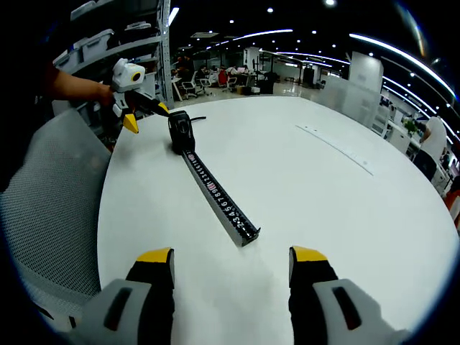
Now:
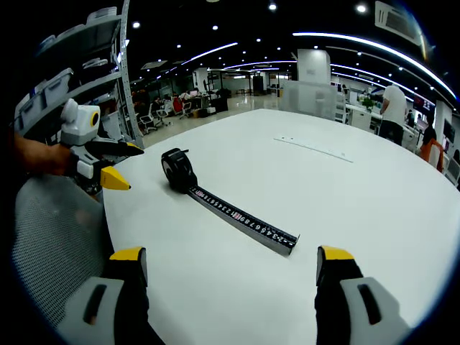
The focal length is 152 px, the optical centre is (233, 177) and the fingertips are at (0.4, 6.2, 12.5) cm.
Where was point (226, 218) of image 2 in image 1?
[201, 185]
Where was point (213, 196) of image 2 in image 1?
[200, 162]
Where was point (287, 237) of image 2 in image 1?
[247, 225]
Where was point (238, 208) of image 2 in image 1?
[215, 179]
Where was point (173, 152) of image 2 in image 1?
[178, 113]
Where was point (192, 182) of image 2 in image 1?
[191, 145]
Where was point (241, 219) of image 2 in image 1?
[213, 191]
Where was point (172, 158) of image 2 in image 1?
[175, 118]
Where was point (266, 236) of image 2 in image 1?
[226, 217]
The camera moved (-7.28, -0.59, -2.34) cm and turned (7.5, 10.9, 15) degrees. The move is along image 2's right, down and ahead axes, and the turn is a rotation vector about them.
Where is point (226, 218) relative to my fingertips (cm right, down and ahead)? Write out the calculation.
In image 1: (201, 185)
Lens distortion: small
With the camera's turn undone = (201, 185) rotated by (-7.5, -10.9, -15) degrees = (175, 219)
Shift in x = 175 − 226 = -51 px
Pixels from centre = 175 − 233 = -58 px
Depth = (focal length × move right − pixels from centre × move ahead) / shift = (152 × (-7.28) − (-58) × (-2.34)) / (-51) = (-1106.56 − 135.72) / (-51) = -1242.28 / (-51) = 24.4 cm
Right of the camera = (x − centre x) × depth / focal length = (226 − 233) × 24.4 / 152 = -1.1 cm
Down from the camera = (y − centre y) × depth / focal length = (218 − 177) × 24.4 / 152 = 6.6 cm
From the fingertips = (right, down, depth) − fingertips = (-1.1, 6.6, 24.4) − (0.4, 6.2, 12.5) = (-1.5, 0.4, 11.9) cm
Is that point where the fingertips would close? no
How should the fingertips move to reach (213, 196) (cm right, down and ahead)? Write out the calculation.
In image 1: (200, 162)
Lens distortion: small
With the camera's turn undone = (200, 162) rotated by (-7.5, -10.9, -15) degrees = (168, 195)
Shift in x = 168 − 213 = -45 px
Pixels from centre = 168 − 233 = -65 px
Depth = (focal length × move right − pixels from centre × move ahead) / shift = (152 × (-7.28) − (-65) × (-2.34)) / (-45) = (-1106.56 − 152.1) / (-45) = -1258.66 / (-45) = 28.0 cm
Right of the camera ≈ -3.8 cm
Down from the camera ≈ 3.6 cm
From the fingertips = (right, down, depth) − fingertips = (-3.8, 3.6, 28.0) − (0.4, 6.2, 12.5) = (-4.2, -2.6, 15.5) cm
Is that point where the fingertips would close? no
